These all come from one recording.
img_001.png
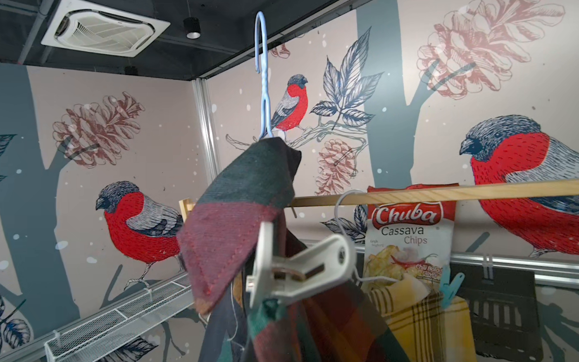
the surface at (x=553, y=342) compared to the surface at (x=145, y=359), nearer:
the surface at (x=553, y=342)
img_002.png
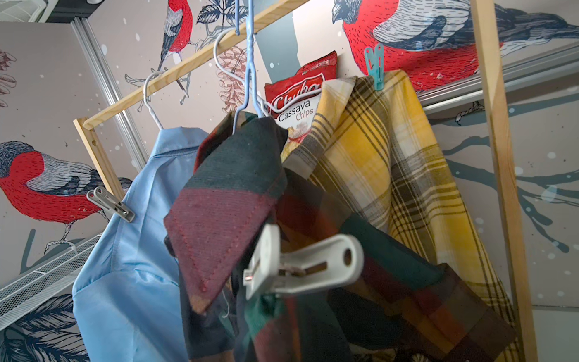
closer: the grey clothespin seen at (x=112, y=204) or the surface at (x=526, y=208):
the grey clothespin seen at (x=112, y=204)
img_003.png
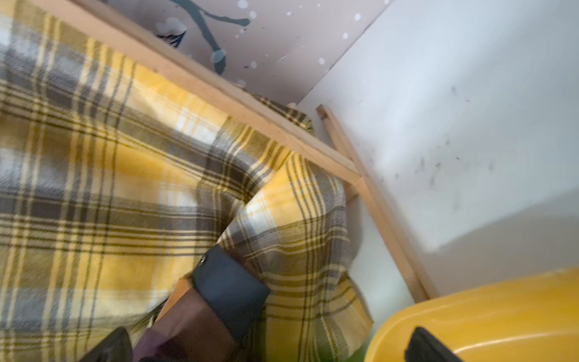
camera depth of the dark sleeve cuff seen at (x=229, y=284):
10.4 inches
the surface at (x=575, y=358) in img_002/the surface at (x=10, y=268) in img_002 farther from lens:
the surface at (x=10, y=268) in img_002
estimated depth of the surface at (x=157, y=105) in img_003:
11.2 inches
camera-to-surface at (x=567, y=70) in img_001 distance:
19.0 inches
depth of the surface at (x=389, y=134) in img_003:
12.7 inches
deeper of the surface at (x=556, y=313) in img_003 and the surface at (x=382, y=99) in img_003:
the surface at (x=382, y=99) in img_003
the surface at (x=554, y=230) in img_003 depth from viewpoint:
7.8 inches
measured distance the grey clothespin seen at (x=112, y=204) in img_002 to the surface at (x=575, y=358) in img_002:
28.7 inches
